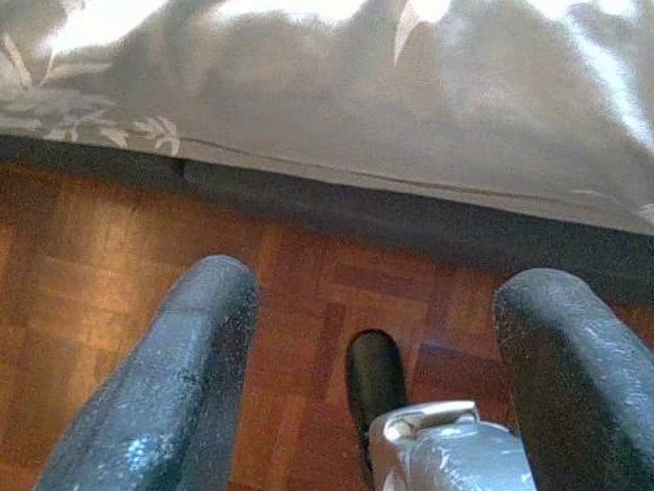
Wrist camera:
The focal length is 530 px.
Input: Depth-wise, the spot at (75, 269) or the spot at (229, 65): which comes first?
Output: The spot at (229, 65).
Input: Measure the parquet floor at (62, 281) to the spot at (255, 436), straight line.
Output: 13.2 in.
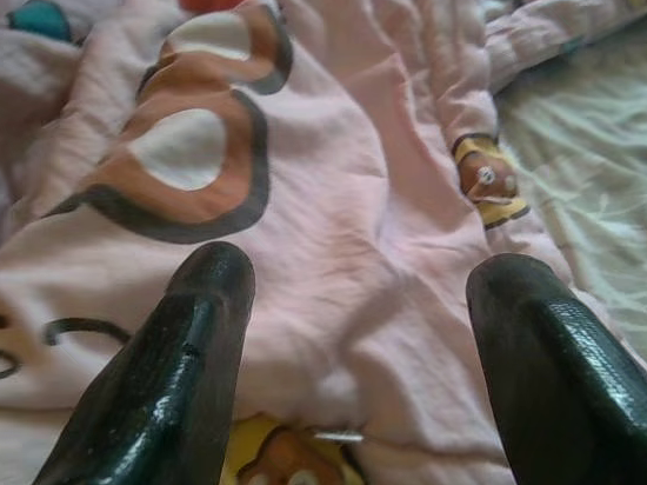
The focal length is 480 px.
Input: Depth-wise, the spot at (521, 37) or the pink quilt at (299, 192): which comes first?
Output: The pink quilt at (299, 192).
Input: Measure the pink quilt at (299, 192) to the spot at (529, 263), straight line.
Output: 5.2 in.
